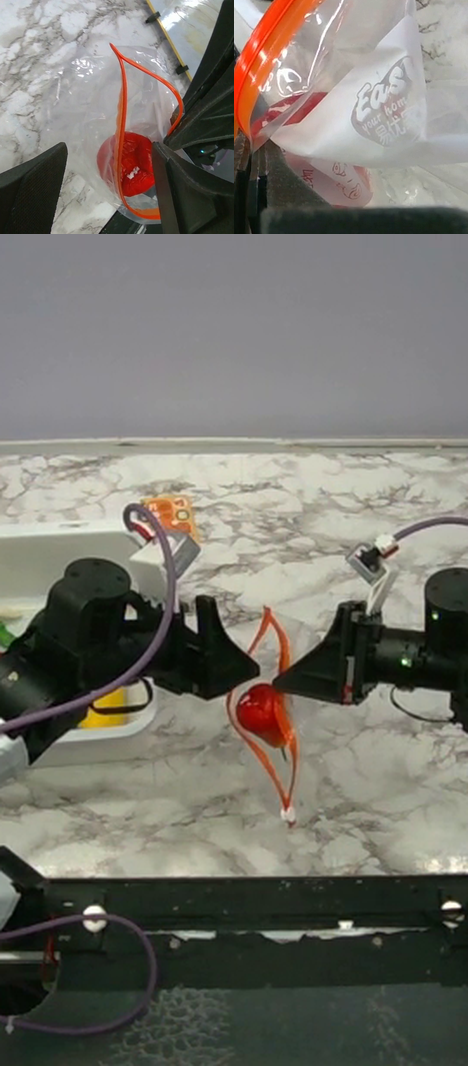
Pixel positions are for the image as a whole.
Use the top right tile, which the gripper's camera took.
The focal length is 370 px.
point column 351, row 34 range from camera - 12.4 cm
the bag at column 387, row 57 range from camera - 13.2 cm
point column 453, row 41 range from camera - 35.4 cm
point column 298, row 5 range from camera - 11.3 cm
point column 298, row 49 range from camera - 11.7 cm
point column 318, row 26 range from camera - 11.8 cm
